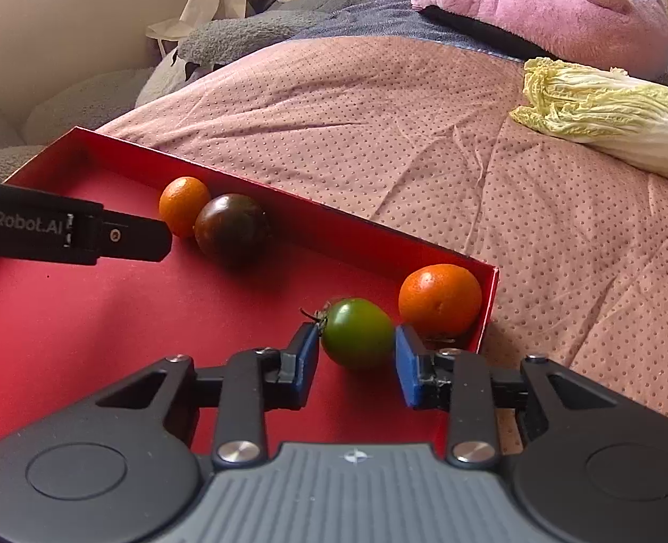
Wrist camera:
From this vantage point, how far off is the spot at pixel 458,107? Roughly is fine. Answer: 31 centimetres, roughly.
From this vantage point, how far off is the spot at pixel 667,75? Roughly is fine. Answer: 40 centimetres, roughly.
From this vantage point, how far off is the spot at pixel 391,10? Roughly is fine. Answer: 52 centimetres, roughly.
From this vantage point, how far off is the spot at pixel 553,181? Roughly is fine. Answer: 25 centimetres, roughly.
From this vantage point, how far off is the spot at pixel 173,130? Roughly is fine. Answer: 30 centimetres, roughly.
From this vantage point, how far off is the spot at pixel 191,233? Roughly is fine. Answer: 22 centimetres, roughly.
